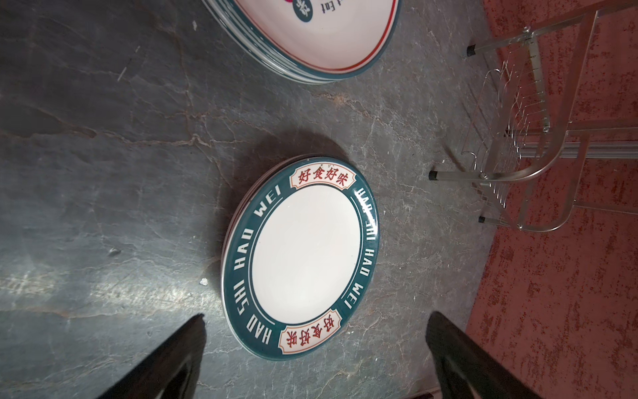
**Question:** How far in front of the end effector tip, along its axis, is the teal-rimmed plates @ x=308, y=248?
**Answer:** 131mm

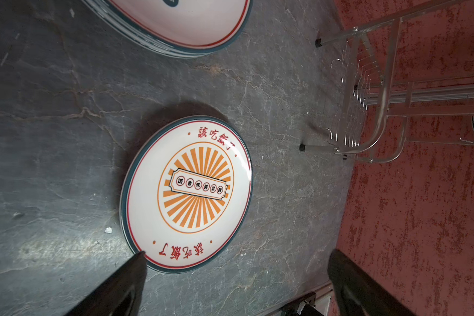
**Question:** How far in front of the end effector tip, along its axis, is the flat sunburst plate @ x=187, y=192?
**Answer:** 125mm

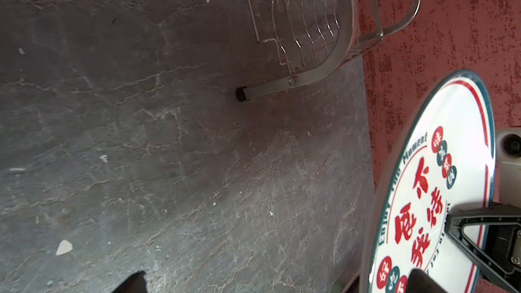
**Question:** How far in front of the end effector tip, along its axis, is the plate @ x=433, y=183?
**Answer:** 94mm

